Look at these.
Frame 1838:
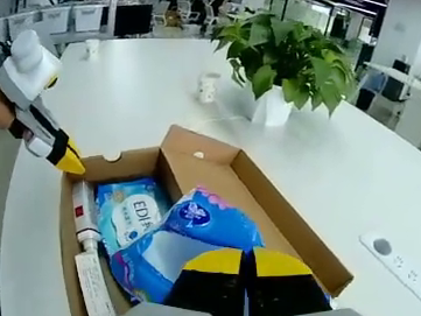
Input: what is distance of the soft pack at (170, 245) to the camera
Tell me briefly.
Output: It's roughly 130 millimeters from the lens.
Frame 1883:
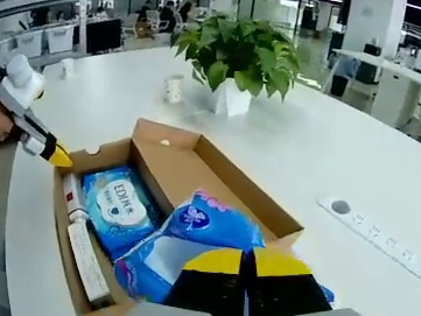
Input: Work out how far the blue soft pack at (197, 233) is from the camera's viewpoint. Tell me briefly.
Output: Close to 127 millimeters.
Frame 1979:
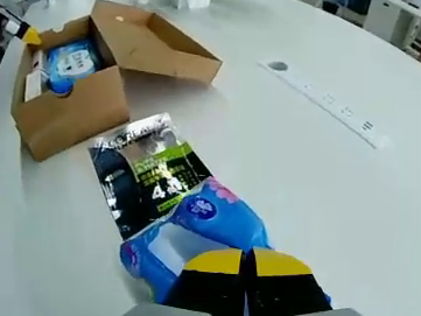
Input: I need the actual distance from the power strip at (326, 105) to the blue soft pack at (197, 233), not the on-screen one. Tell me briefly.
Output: Somewhere around 343 millimeters.
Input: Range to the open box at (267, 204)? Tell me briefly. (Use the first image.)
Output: Looks like 386 millimeters.
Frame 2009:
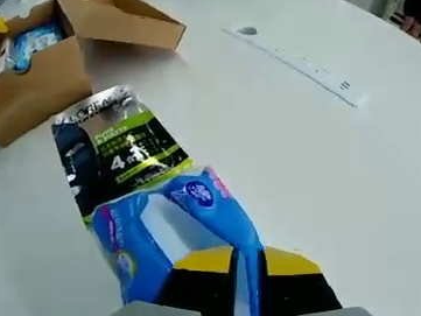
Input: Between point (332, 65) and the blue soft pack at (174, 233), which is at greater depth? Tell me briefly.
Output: Point (332, 65) lies farther out.
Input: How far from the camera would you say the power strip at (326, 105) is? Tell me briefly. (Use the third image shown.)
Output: Roughly 376 millimeters.
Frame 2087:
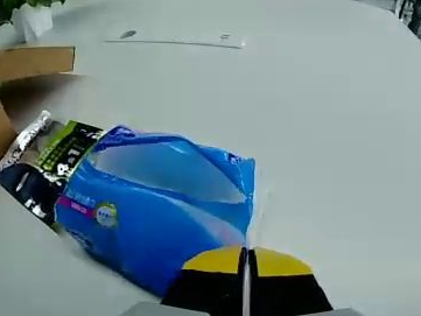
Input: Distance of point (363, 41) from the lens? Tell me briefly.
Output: About 395 millimeters from the camera.
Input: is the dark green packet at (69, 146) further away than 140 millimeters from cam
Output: yes
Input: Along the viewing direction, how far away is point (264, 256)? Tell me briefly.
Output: That's 97 millimeters.
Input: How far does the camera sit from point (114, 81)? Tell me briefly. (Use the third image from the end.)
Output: Around 278 millimeters.
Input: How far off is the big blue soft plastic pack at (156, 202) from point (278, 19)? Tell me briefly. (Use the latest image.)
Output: 503 millimeters or so.
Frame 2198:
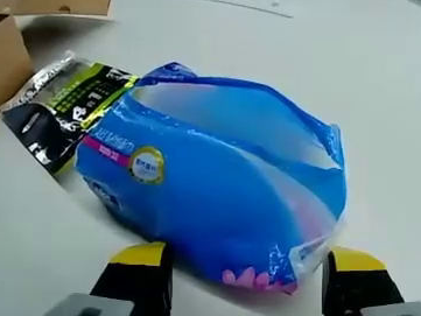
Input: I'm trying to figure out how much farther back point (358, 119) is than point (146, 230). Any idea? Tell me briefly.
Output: Looks like 61 millimeters.
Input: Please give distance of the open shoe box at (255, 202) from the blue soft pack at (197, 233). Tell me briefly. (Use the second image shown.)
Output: 291 millimeters or so.
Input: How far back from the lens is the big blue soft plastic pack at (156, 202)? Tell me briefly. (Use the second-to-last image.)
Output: The depth is 134 millimeters.
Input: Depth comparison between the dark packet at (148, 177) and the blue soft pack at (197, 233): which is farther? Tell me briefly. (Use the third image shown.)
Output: It would be the dark packet.
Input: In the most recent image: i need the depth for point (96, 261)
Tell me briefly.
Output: That's 131 millimeters.
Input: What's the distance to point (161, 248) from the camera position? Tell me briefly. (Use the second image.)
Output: Its depth is about 128 millimeters.
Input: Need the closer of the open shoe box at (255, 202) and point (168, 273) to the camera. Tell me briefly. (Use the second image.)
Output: That's point (168, 273).
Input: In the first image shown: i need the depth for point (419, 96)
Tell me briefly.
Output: About 2114 millimeters from the camera.
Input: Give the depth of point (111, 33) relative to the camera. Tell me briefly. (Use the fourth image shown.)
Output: It's about 257 millimeters away.
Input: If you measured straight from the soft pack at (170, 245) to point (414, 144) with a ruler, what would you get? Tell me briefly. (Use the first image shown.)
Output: Estimated: 3336 millimeters.
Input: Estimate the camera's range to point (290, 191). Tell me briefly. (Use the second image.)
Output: 478 millimeters.
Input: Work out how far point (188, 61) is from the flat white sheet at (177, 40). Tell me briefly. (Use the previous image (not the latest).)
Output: It's about 93 millimeters.
